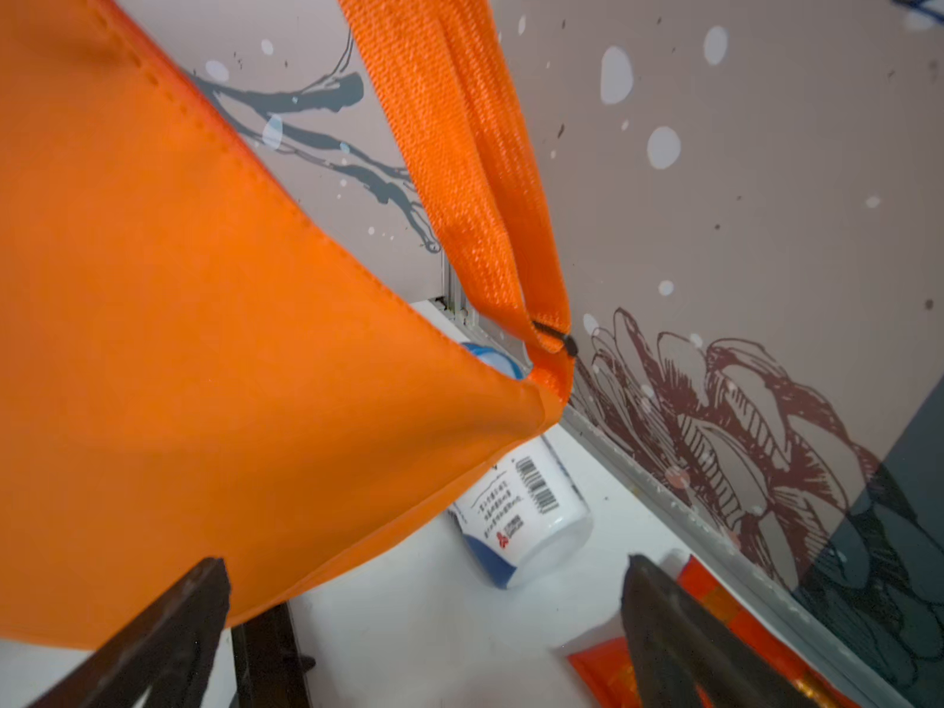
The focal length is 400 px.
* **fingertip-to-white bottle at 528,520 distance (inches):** 4.4
